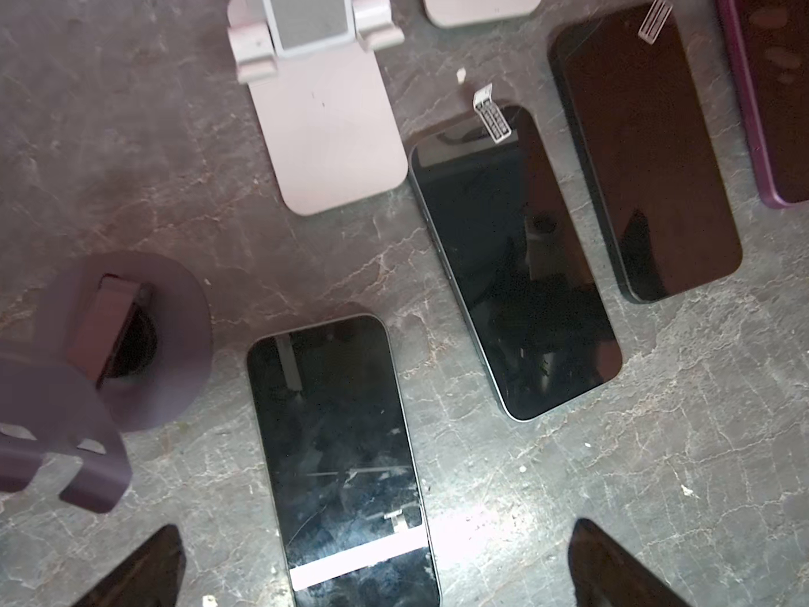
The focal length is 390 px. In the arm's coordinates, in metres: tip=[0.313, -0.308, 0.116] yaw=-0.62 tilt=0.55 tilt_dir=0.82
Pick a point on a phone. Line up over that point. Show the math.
Phone: at (348, 496)
Where the gripper would land: (356, 448)
Error right in the picture ~ -0.004 m
Error up in the picture ~ -0.022 m
Picture right, in the arm's axes = (cos(yaw), sin(yaw)) = (cos(-0.62), sin(-0.62)) = (0.814, -0.581)
Picture up, in the arm's axes = (-sin(yaw), cos(yaw)) = (0.581, 0.814)
Move = error right * picture right + error up * picture up = -0.004 * (0.814, -0.581) + (-0.022) * (0.581, 0.814) = (-0.016, -0.016) m
Goal = tip + move = (0.313, -0.308) + (-0.016, -0.016) = (0.297, -0.324) m
Length of the move = sqrt((-0.016)**2 + (-0.016)**2) = 0.023 m
Lined up to begin with (within 0.02 m)? 0.023 >= 0.02, so no
